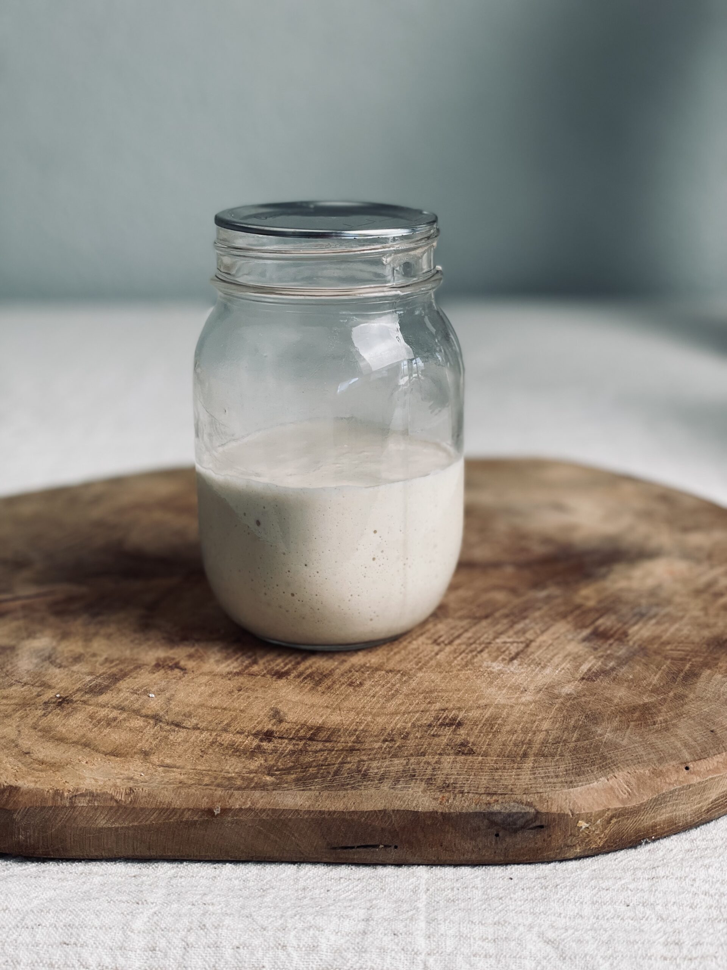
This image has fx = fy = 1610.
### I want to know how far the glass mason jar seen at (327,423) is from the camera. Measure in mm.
About 482 millimetres.

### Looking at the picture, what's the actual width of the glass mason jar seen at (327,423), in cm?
About 7.9 centimetres.

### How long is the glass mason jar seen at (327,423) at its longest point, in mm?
About 133 millimetres.

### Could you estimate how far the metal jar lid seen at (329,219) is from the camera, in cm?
About 47.9 centimetres.

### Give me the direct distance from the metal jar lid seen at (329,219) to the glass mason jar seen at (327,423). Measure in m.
About 0.061 metres.

